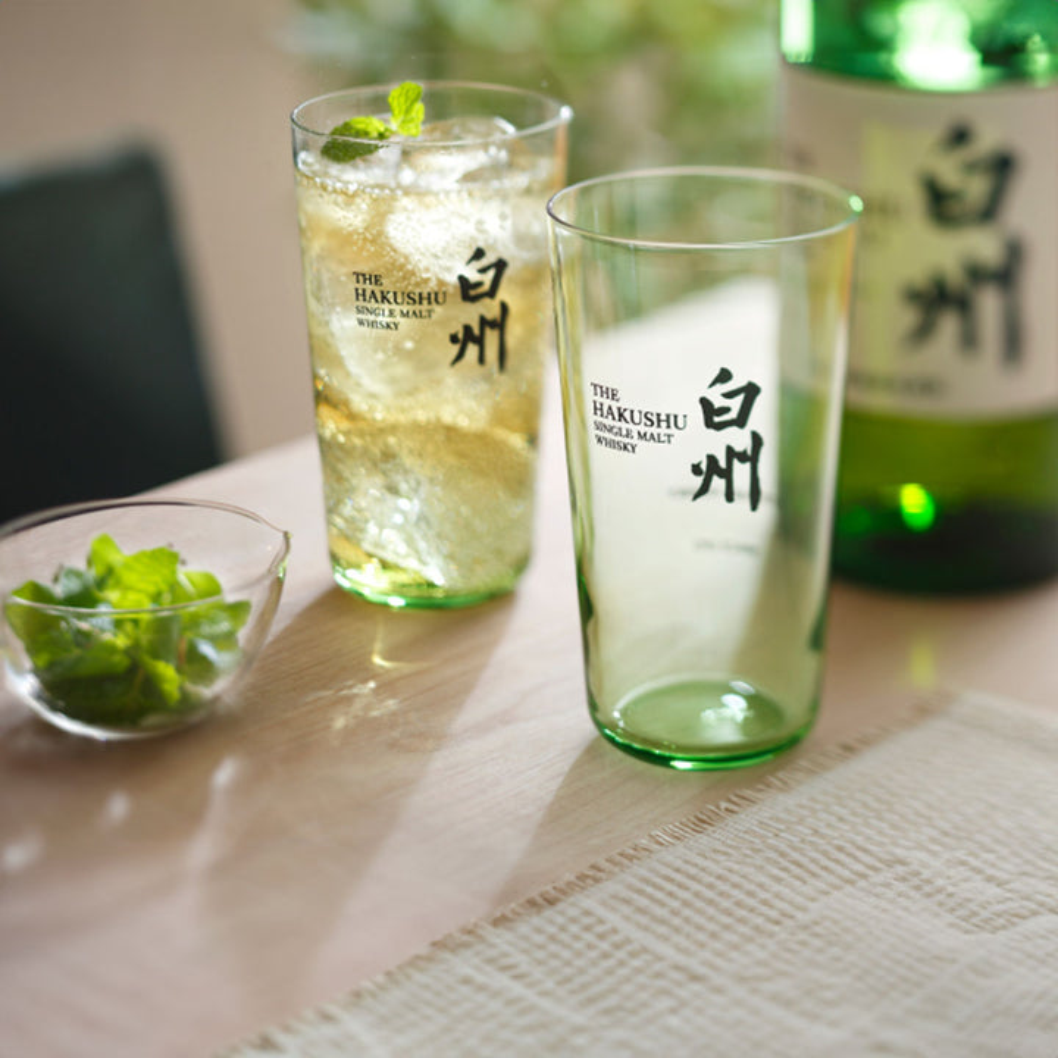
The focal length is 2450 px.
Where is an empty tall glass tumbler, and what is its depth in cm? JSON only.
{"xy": [703, 450], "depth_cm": 56.3}
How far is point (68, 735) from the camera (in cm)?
60.2
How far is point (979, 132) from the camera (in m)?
0.641
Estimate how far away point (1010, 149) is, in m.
0.641
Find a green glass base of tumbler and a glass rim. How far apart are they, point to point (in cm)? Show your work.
Green glass base of tumbler: pixel (700, 723), depth ≈ 59.0 cm
Glass rim: pixel (709, 175), depth ≈ 63.0 cm
Difference across the image ≈ 13.8 cm
Depth difference = 63.0 − 59.0 = 4.0 cm
Straight-line distance = √(difference across the image² + depth difference²) = √(13.8² + 4.0²) = 14.4 cm
